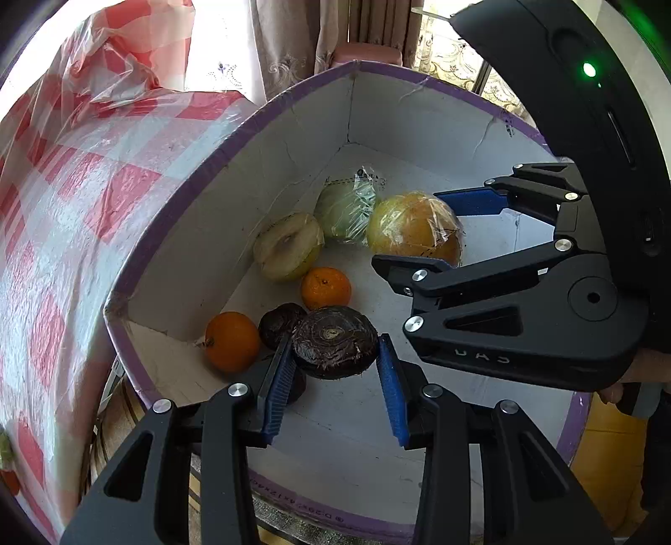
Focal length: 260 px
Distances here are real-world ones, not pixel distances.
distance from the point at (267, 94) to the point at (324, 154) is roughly 888 mm
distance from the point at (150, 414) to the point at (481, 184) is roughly 340 mm
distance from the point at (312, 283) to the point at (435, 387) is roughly 126 mm
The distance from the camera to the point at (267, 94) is 833 mm.
